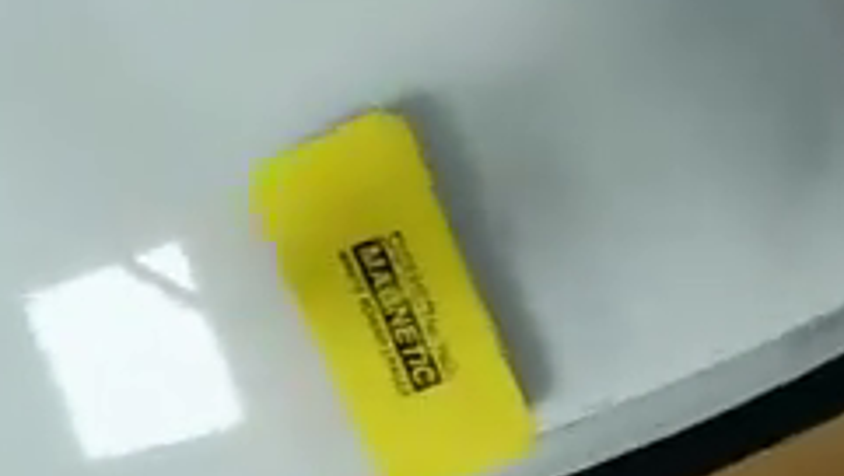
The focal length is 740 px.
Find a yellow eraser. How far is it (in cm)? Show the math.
Position in the image: (376, 274)
Edges: (318, 340), (466, 276)
Span in pixels = √((466 − 318)² + (340 − 276)²) = 161 px
Actual span ≈ 4.5 cm
Distance from the camera = focal length × actual span / span in pixels = 740 × 4.5 / 161 = 20.7 cm
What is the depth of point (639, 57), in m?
0.23
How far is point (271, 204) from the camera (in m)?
0.20
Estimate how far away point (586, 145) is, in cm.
22.9
